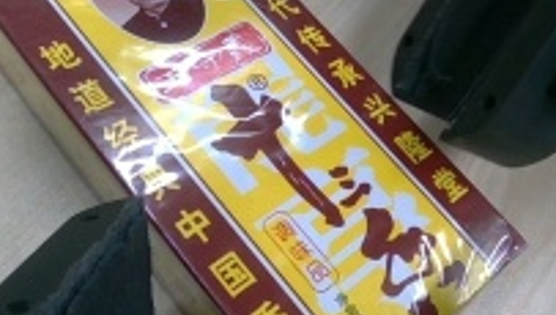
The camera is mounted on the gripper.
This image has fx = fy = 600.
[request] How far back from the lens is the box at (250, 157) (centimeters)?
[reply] 11.6 cm
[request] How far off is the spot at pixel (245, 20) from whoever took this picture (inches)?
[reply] 5.2 in
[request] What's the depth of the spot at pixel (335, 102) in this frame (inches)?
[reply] 4.9 in
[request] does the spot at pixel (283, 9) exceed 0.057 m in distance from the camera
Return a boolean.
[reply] true
